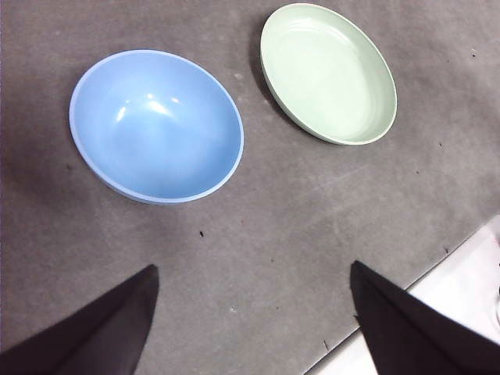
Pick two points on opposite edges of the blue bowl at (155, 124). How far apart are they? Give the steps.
True size ≈ 14.2 cm
Edge pixels: (70, 126), (241, 126)
Apparent size = 241 - 70 = 171 px
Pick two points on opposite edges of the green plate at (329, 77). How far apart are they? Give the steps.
True size ≈ 20.0 cm
Edge pixels: (269, 17), (385, 133)
Apparent size = sqrt((385 - 269)^2 + (133 - 17)^2) = 164 px
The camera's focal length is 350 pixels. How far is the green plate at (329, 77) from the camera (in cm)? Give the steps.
Depth = focal length * true size / apparent size = 350 * 20.0 / 164 = 42.7 cm
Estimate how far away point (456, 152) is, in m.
0.533
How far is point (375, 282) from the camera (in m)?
0.104
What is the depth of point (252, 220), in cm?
35.2
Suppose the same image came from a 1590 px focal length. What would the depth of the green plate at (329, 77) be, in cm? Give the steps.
Depth = focal length * true size / apparent size = 1590 * 20.0 / 164 = 193.9 cm
